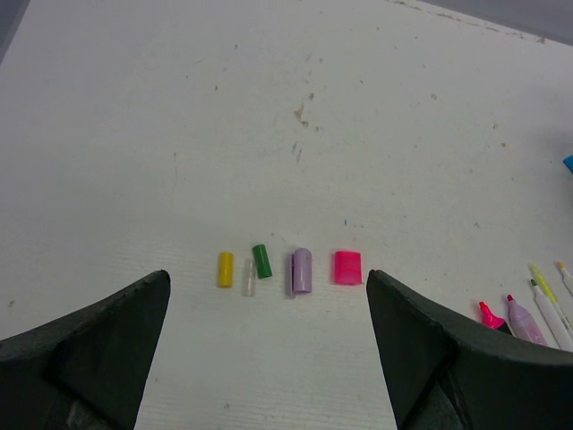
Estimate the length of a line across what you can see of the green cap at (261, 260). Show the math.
Actual size ≈ 3.0 cm
Edges: (258, 244), (265, 277)
Apparent size = √((265 − 258)² + (277 − 244)²) = 34 px
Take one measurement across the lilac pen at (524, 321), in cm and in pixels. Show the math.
Actual size ≈ 2.2 cm
Edges: (513, 328), (532, 318)
Apparent size = √((532 − 513)² + (328 − 318)²) = 21 px
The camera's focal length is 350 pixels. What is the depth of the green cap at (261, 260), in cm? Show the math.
Distance from the camera = focal length × actual size / apparent size = 350 × 3.0 / 34 = 30.9 cm
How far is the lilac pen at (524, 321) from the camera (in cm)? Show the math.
Distance from the camera = focal length × actual size / apparent size = 350 × 2.2 / 21 = 36.7 cm
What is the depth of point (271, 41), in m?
0.41
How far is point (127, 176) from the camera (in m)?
0.33
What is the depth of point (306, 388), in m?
0.30
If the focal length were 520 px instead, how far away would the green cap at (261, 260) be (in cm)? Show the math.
Distance from the camera = focal length × actual size / apparent size = 520 × 3.0 / 34 = 45.9 cm
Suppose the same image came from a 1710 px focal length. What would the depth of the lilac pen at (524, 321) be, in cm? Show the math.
Distance from the camera = focal length × actual size / apparent size = 1710 × 2.2 / 21 = 179.1 cm
